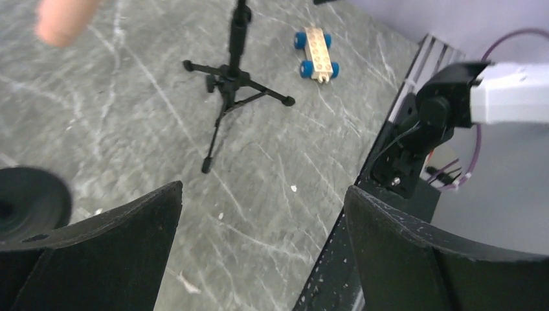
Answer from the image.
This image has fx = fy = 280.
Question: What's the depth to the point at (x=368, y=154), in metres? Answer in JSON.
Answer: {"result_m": 0.44}

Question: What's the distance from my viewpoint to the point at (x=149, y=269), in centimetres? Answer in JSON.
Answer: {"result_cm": 11}

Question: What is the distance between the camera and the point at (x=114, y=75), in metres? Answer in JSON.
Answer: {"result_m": 0.40}

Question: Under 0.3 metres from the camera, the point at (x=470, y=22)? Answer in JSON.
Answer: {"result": false}

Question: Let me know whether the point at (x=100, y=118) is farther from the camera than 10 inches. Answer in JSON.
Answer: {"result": true}

